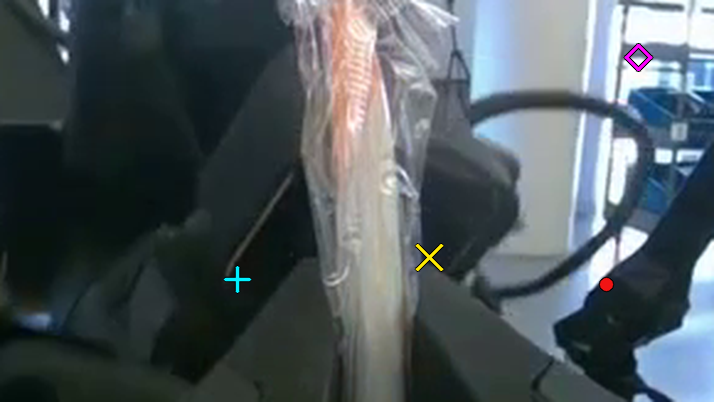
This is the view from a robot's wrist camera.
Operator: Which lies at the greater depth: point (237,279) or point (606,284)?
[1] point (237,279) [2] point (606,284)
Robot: 2
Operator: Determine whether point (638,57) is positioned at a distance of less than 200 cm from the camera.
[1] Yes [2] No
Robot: 2
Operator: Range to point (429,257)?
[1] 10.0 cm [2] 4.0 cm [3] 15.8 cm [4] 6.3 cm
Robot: 3
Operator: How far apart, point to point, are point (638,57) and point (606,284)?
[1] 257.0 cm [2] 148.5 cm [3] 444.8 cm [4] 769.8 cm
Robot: 3
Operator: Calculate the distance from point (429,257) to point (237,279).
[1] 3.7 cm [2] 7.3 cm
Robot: 1
